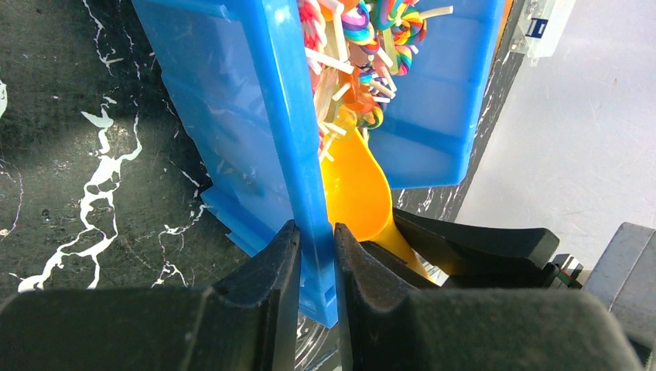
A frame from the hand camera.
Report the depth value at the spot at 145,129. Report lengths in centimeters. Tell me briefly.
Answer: Close to 17.5 centimetres.
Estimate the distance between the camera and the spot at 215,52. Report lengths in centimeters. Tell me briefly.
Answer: Close to 11.6 centimetres.
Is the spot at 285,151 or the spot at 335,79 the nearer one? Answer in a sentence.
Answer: The spot at 285,151 is closer.
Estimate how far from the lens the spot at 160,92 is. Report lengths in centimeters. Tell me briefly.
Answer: Roughly 17.3 centimetres from the viewpoint.
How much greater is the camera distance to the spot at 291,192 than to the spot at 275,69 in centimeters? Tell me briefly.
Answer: 2.9 centimetres behind.
